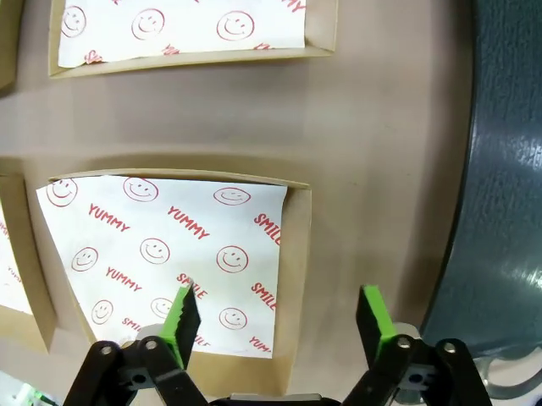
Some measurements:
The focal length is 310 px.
i need the depth for the spot at (218, 96)
a: 143 millimetres
b: 225 millimetres
-> a: 143 millimetres
Guess how far the spot at (17, 153) is from the lens.
a: 484 millimetres
b: 86 millimetres
c: 153 millimetres
d: 272 millimetres
-> c: 153 millimetres
Tell me how far into the scene the spot at (276, 339) sits, measured from the camera.
a: 96 millimetres
b: 48 millimetres
c: 191 millimetres
-> c: 191 millimetres
Can you estimate how far the spot at (17, 153) is from the spot at (21, 166)?
-> 9 millimetres
Tell me the distance from the camera to the spot at (21, 166).
a: 86 millimetres
b: 284 millimetres
c: 156 millimetres
-> c: 156 millimetres
How far away from the viewer does the spot at (439, 271) sit?
a: 51 millimetres
b: 94 millimetres
c: 174 millimetres
d: 322 millimetres
-> c: 174 millimetres
What depth would a depth sensor at the camera report for the spot at (84, 265)?
a: 234 millimetres
b: 148 millimetres
c: 369 millimetres
d: 94 millimetres
-> b: 148 millimetres
